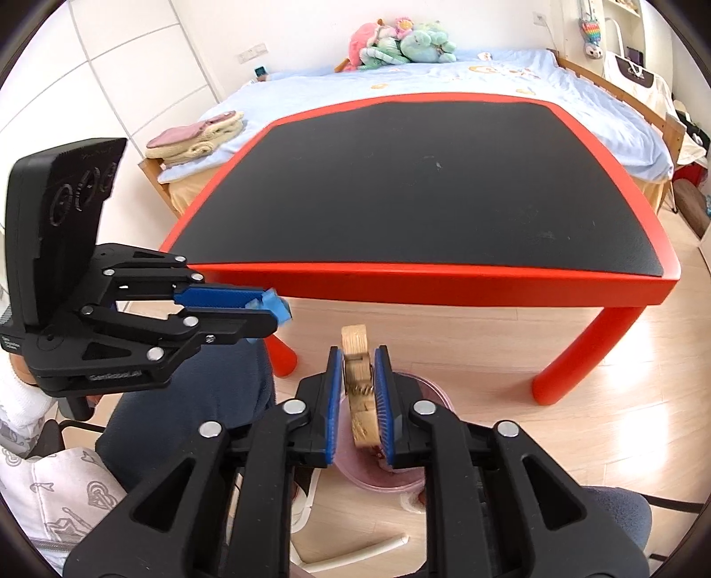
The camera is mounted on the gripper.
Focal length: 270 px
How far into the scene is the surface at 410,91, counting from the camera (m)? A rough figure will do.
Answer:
It's roughly 0.69 meters from the lens.
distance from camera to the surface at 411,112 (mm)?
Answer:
It's 422 millimeters away.
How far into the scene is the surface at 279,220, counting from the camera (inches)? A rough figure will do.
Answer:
I'd estimate 12 inches.
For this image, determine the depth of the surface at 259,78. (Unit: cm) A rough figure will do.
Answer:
Depth: 138 centimeters.
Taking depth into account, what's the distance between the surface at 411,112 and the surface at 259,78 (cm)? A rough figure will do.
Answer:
Roughly 165 centimeters.
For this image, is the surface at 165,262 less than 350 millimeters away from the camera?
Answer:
Yes.
